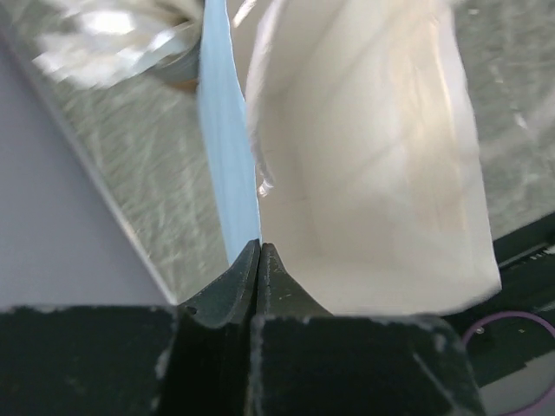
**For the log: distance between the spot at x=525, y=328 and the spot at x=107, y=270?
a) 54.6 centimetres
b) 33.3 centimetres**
a

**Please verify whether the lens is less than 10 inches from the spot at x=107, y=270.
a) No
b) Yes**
a

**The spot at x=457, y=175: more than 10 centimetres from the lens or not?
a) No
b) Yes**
b

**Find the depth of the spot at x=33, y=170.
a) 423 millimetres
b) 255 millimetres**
a

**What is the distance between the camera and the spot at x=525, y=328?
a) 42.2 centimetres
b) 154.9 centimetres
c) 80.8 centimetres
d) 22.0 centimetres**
a

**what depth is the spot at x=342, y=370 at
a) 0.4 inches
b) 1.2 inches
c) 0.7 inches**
b

